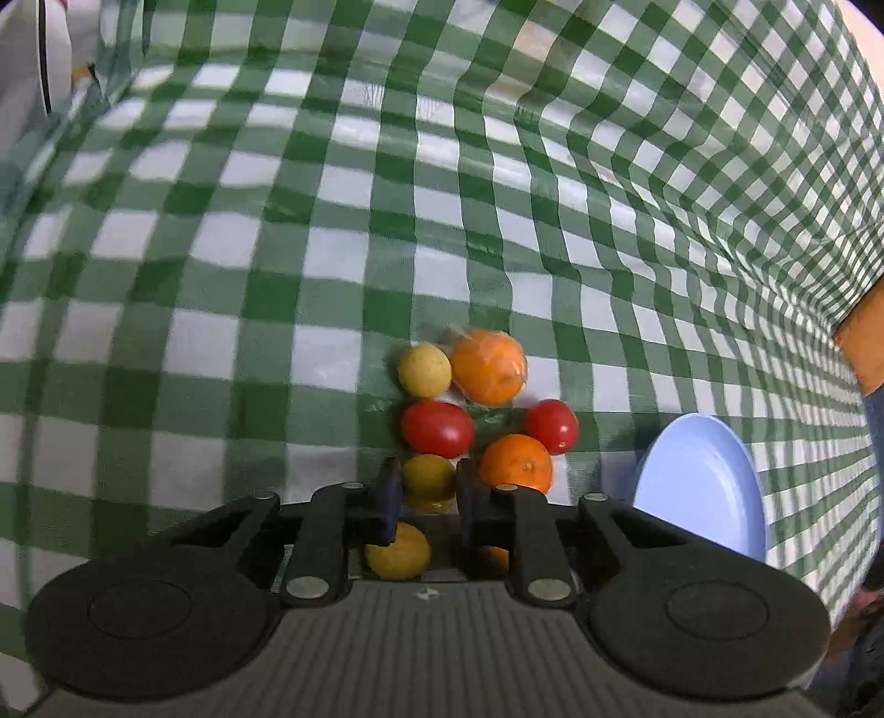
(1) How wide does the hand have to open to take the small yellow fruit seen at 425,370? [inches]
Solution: I'd estimate 1.0 inches.
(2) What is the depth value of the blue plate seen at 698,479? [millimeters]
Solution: I'd say 257 millimeters.
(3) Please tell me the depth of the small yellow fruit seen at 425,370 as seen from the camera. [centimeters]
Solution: 19.2 centimeters from the camera.
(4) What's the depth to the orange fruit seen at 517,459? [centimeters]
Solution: 18.9 centimeters.
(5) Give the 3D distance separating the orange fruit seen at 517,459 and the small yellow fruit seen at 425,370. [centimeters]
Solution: Somewhere around 6.1 centimeters.
